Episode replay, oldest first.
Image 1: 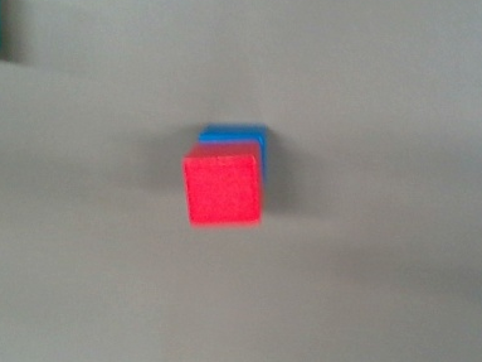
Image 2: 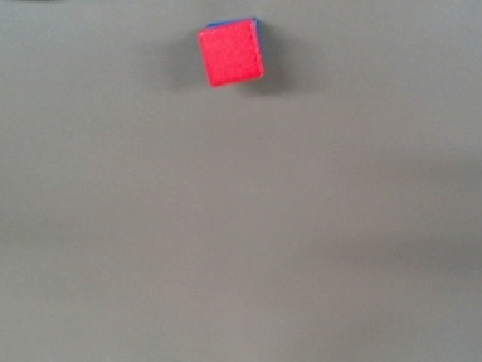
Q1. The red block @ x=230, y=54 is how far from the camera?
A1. about 45.9cm

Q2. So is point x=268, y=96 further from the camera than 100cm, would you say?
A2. no

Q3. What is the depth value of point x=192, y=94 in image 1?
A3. about 41.3cm

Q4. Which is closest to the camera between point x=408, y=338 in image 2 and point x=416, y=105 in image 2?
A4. point x=416, y=105 in image 2

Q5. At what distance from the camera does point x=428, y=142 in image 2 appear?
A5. about 54.5cm

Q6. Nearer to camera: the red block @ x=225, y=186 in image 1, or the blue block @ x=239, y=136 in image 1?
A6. the red block

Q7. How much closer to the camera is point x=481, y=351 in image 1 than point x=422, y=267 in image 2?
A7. 13.1cm

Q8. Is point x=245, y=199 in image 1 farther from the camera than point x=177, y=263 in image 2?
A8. no

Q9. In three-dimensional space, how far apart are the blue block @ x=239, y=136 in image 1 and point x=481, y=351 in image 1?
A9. about 32.0cm

